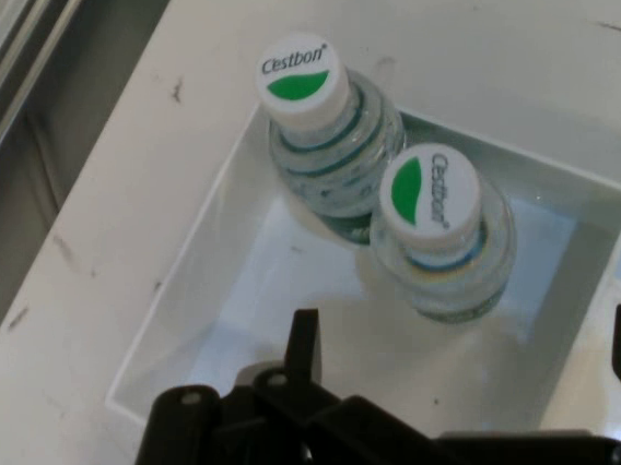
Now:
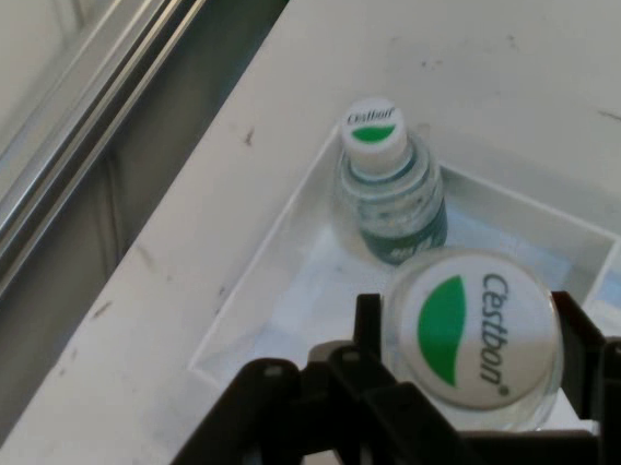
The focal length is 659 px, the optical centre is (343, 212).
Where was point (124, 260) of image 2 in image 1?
[38, 256]
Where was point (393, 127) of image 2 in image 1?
[325, 74]
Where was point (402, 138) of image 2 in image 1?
[341, 87]
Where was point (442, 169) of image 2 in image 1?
[405, 118]
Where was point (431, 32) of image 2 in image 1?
out of view
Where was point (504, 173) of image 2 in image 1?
[489, 113]
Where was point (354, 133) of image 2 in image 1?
[272, 87]
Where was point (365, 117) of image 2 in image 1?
[286, 63]
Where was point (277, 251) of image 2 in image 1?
[210, 238]
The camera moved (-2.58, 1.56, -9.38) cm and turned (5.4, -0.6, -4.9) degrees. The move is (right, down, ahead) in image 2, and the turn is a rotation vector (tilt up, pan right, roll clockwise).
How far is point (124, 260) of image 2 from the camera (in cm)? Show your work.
Same point in image 1: (38, 256)
Lens distortion: small
With the camera's turn undone = (38, 256) rotated by (-5.4, 0.6, 4.9) degrees = (38, 292)
Disparity in x = 38 − 124 = -86 px
Pixels from centre = 38 − 343 = -305 px
Depth = (focal length × move right − pixels from centre × move ahead) / disparity = (659 × (-2.58) − (-305) × (-9.38)) / (-86) = (-1700.22 − 2860.9) / (-86) = -4561.12 / (-86) = 53.0 cm
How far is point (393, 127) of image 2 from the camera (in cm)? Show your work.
Same point in image 1: (325, 74)
Lens distortion: small
With the camera's turn undone = (325, 74) rotated by (-5.4, 0.6, 4.9) degrees = (341, 137)
Disparity in x = 341 − 393 = -52 px
Pixels from centre = 341 − 343 = -2 px
Depth = (focal length × move right − pixels from centre × move ahead) / disparity = (659 × (-2.58) − (-2) × (-9.38)) / (-52) = (-1700.22 − 18.76) / (-52) = -1718.98 / (-52) = 33.1 cm
